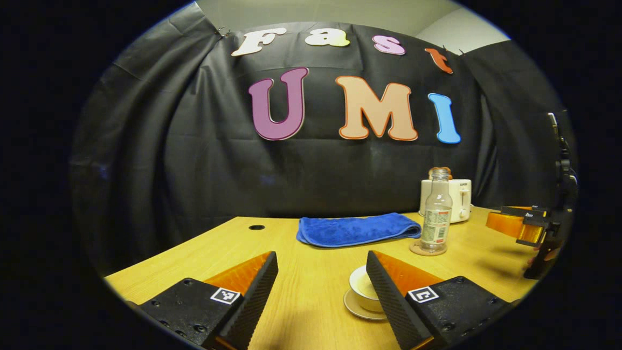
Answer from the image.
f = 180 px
- What's the range from the camera to the bottle @ (436, 211) (cm)?
- Estimated at 25.7 centimeters.
- How far does the folded blue towel @ (357, 230) lie from the point of view of this shot (cm)?
- The depth is 42.1 centimeters.
- In this picture, how far from the camera is the wooden table @ (311, 306) (cm)?
- 15.8 centimeters, roughly.
- How far does the camera sit from the teacup @ (362, 284) (cm)?
- Depth: 13.0 centimeters.
- How far off is the wooden table @ (311, 306) from the bottle @ (436, 211) (cm)?
- Best guess: 28.0 centimeters.
- Which sits in front relative to the camera, the spot at (394, 225) or the spot at (331, 187)?
- The spot at (394, 225) is nearer.
- Distance, the folded blue towel @ (357, 230) to the teacup @ (362, 284) (cm)?
- approx 30.3 centimeters
